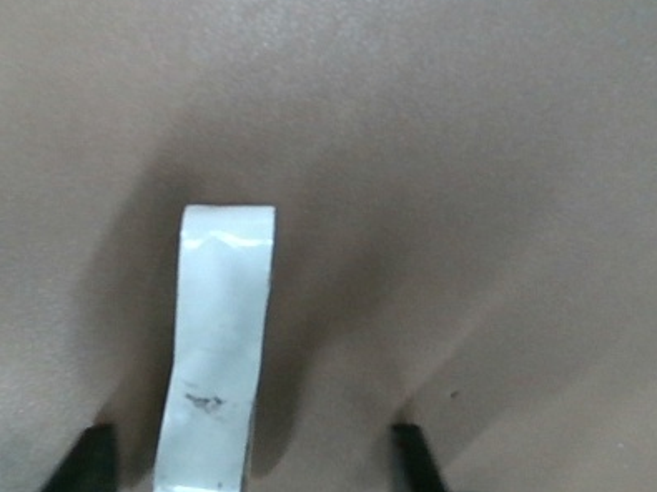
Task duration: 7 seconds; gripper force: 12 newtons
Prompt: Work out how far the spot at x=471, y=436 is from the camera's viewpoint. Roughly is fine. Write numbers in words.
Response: Fifteen centimetres

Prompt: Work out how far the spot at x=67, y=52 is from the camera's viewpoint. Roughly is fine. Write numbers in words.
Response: Thirteen centimetres

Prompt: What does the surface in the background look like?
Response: It is a plain, smooth, brownish-grey surface with soft shadows on it.

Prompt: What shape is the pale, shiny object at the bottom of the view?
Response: It is a long, narrow strip with a rounded-over top end.

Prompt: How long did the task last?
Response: 7 seconds

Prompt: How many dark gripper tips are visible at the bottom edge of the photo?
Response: Two

